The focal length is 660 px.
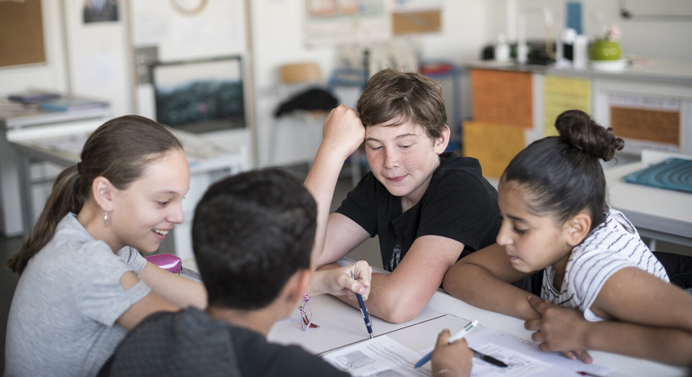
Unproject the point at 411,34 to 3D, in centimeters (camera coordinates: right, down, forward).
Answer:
(60, -141, 608)

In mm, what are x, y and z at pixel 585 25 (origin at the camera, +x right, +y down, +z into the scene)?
(2069, -1405, 5723)

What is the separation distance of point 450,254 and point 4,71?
12.5 ft

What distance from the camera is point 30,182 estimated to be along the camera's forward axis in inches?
147

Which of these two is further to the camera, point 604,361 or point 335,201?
point 335,201

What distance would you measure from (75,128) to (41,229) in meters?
2.57

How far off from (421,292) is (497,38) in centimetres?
551

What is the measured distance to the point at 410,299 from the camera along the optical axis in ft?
4.37

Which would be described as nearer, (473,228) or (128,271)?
(128,271)

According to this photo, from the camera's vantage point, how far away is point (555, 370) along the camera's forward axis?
3.56 feet

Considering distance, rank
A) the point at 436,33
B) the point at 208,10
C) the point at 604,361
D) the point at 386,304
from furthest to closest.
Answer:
the point at 436,33 → the point at 208,10 → the point at 386,304 → the point at 604,361

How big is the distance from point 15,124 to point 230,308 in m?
3.14

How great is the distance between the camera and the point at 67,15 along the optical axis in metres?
4.40

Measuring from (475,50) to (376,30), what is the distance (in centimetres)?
123

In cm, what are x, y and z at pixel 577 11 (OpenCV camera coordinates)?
(200, -154, 575)

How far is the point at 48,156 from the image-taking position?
127 inches

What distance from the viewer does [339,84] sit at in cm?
554

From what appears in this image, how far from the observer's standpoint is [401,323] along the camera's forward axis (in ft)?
4.38

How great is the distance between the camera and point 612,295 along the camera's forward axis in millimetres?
1054

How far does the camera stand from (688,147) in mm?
3883

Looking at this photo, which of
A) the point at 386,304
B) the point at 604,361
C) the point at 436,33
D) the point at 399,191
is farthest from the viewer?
the point at 436,33

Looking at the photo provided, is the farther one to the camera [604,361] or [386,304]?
[386,304]

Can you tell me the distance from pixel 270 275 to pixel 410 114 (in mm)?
780
